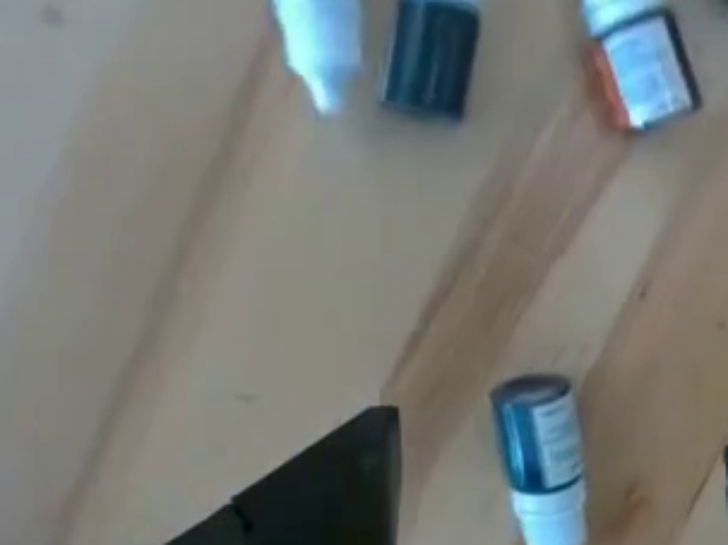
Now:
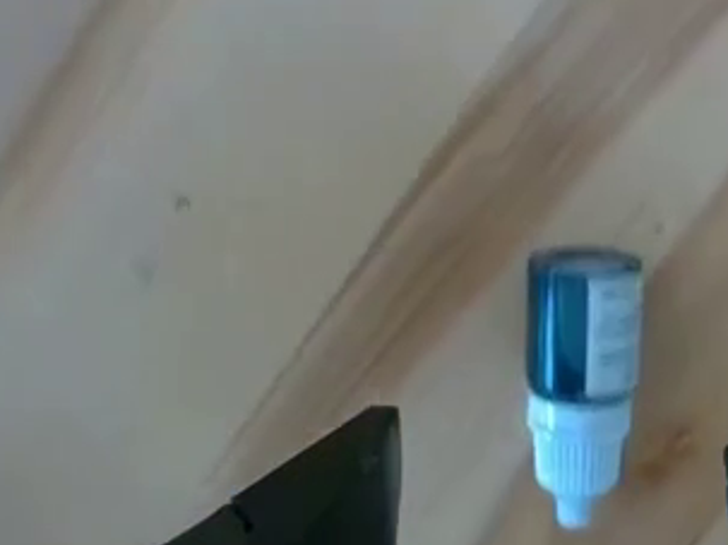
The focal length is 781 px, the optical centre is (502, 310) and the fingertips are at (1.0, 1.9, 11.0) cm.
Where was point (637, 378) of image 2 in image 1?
[584, 463]
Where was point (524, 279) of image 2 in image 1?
[490, 409]
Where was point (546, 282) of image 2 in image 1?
[504, 411]
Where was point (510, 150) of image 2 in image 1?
[467, 315]
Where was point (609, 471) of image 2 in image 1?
[578, 534]
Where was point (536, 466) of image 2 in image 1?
[526, 538]
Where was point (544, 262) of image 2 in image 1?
[499, 398]
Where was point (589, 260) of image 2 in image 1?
[530, 392]
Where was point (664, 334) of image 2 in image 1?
[601, 424]
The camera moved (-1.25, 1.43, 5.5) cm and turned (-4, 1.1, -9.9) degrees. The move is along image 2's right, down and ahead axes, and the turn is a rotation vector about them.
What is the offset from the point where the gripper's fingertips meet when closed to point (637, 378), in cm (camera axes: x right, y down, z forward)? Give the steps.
Match in image 1: (584, 463)
Lens distortion: small
Corrected for the turn = (584, 463) rotated by (4, -1.1, 9.9) degrees = (546, 417)
Shift in x = 546 - 637 = -91 px
Pixels from centre = 546 - 502 = 44 px
Depth = (focal length * move right - pixels from centre * move ahead) / shift = (781 * (-1.25) - 44 * 5.5) / (-91) = (-976.25 - 242) / (-91) = -1218.25 / (-91) = 13.4 cm
Right of the camera = (x - centre x) * depth / focal length = (637 - 502) * 13.4 / 781 = 2.3 cm
Down from the camera = (y - centre y) * depth / focal length = (378 - 310) * 13.4 / 781 = 1.2 cm
From the fingertips = (right, down, depth) - fingertips = (2.3, 1.2, 13.4) - (1.0, 1.9, 11.0) = (1.3, -0.7, 2.4) cm
Would closing now pinch that exact spot? no
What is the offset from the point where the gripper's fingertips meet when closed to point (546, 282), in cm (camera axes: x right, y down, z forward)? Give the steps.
Match in image 1: (504, 411)
Lens distortion: small
Corrected for the turn = (504, 411) rotated by (4, -1.1, 9.9) degrees = (477, 354)
Shift in y = 354 - 282 = 72 px
Pixels from centre = 354 - 310 = 44 px
Depth = (focal length * move down - pixels from centre * move ahead) / shift = (781 * 1.43 - 44 * 5.5) / 72 = (1116.83 - 242) / 72 = 874.83 / 72 = 12.2 cm
Right of the camera = (x - centre x) * depth / focal length = (546 - 502) * 12.2 / 781 = 0.7 cm
Down from the camera = (y - centre y) * depth / focal length = (282 - 310) * 12.2 / 781 = -0.4 cm
From the fingertips = (right, down, depth) - fingertips = (0.7, -0.4, 12.2) - (1.0, 1.9, 11.0) = (-0.3, -2.3, 1.2) cm
Would closing now pinch that exact spot? no
